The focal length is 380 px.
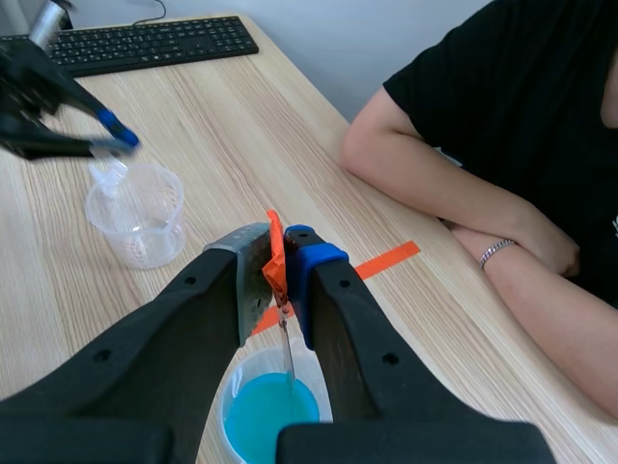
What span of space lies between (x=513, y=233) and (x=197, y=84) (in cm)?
54.6

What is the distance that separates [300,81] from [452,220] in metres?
0.383

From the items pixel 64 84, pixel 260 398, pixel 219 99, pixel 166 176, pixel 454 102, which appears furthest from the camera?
pixel 219 99

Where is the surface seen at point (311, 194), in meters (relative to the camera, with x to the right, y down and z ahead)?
(-0.005, -0.050, 0.535)

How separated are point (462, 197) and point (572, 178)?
0.130 meters

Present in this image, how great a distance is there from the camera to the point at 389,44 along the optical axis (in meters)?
0.800

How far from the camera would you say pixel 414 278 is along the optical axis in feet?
1.567

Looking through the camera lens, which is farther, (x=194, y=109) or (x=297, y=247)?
(x=194, y=109)

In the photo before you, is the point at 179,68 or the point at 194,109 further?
the point at 179,68

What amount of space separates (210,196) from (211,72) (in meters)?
0.290

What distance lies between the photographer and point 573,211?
18.88 inches

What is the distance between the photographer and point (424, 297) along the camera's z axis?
0.464 meters

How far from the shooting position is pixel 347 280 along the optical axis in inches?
3.62

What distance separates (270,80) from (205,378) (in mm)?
670

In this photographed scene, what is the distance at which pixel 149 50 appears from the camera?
65.8 cm

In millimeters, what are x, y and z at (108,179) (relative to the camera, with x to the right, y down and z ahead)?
(-218, -54, 396)

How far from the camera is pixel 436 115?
490 millimetres

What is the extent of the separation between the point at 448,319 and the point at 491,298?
0.074 m

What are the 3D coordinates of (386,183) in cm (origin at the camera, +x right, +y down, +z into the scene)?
(9.9, -6.5, 52.7)

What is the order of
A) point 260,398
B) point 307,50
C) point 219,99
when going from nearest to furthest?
point 260,398
point 219,99
point 307,50

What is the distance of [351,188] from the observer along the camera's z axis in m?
0.554

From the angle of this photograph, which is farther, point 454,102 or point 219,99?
point 219,99

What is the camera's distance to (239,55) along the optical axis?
0.716 metres
